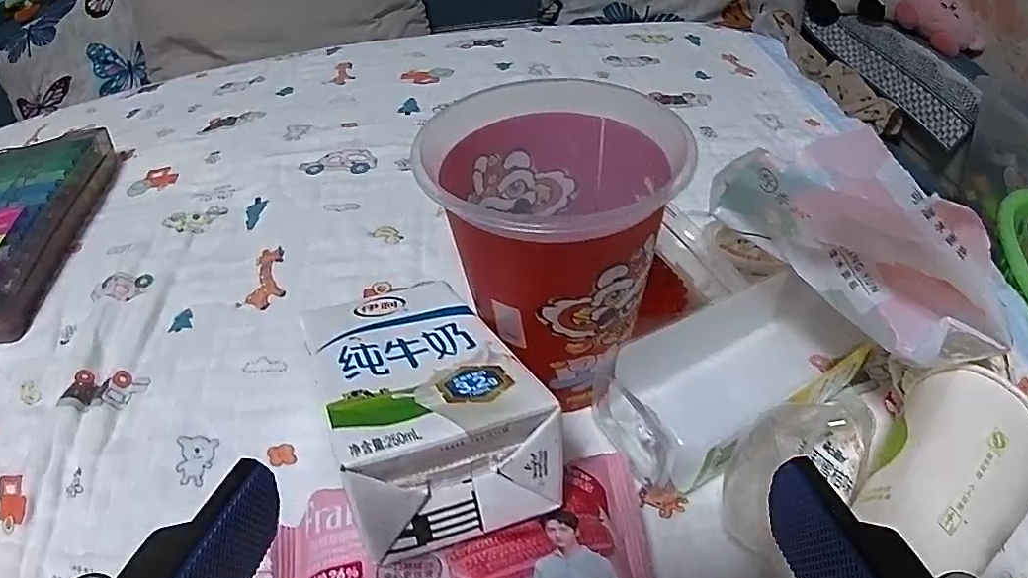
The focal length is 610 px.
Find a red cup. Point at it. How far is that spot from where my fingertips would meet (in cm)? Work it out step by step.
Where the fingertips would meet: at (517, 452), depth: about 13.1 cm
Red cup: at (555, 233), depth: about 16.7 cm
Forward = object depth - fingertip depth = 16.7 - 13.1 = 3.6 cm
Right of the fingertips: about 1.0 cm
Down from the fingertips: about -5.1 cm
Distance = sqrt(forward^2 + right^2 + down^2) = sqrt(3.6^2 + 1.0^2 + (-5.1)^2) = 6.3 cm
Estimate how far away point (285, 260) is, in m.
0.325
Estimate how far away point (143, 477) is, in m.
0.220
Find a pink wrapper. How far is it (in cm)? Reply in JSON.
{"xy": [461, 569], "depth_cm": 16.3}
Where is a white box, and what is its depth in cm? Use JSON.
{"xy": [718, 371], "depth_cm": 26.2}
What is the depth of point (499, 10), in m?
1.205
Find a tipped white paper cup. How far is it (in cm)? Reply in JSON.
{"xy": [955, 475], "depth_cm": 15.4}
